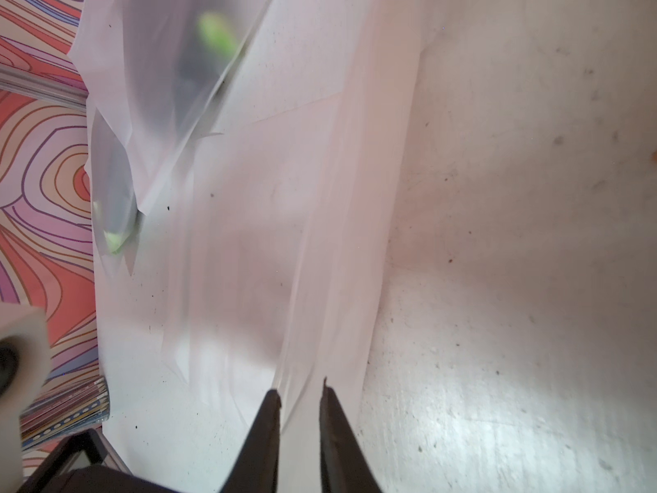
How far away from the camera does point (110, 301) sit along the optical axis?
483mm

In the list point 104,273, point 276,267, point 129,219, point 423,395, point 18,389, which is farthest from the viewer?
point 104,273

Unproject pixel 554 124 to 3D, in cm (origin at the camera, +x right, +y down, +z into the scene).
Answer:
(8.5, -4.3, 11.4)

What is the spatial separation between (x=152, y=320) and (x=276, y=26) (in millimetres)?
359

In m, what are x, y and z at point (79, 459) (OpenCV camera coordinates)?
(-0.117, 0.093, 0.118)

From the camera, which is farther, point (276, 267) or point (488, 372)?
point (276, 267)

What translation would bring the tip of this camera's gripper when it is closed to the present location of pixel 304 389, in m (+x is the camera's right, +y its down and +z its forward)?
(-0.008, 0.041, 0.095)

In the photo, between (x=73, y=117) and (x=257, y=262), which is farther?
(x=73, y=117)

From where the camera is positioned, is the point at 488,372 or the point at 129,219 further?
the point at 129,219

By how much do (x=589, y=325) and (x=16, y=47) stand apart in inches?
34.15

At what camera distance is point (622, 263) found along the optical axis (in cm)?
10.5

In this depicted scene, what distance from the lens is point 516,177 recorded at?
0.121 meters

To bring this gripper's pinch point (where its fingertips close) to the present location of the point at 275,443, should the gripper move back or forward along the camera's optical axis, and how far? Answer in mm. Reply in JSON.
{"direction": "back", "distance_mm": 18}

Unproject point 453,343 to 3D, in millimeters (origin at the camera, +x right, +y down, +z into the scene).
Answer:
(58, 43, 137)

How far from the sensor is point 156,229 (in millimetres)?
345

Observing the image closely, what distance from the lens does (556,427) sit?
0.381 ft

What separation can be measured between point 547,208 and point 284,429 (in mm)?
202

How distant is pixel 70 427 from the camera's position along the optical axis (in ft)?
1.485

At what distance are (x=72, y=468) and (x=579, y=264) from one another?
0.737 feet

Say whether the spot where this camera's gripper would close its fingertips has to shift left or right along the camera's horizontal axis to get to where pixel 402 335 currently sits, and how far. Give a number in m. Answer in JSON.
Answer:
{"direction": "right", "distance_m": 0.047}

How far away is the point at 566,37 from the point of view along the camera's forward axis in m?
0.112

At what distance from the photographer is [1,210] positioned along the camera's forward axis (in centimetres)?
49.5

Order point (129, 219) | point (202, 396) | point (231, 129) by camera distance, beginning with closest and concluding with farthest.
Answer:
point (231, 129), point (202, 396), point (129, 219)

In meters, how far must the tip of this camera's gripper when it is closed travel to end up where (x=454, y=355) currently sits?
0.080

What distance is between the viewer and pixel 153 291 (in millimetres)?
353

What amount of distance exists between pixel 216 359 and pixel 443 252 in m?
0.224

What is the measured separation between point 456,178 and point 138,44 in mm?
301
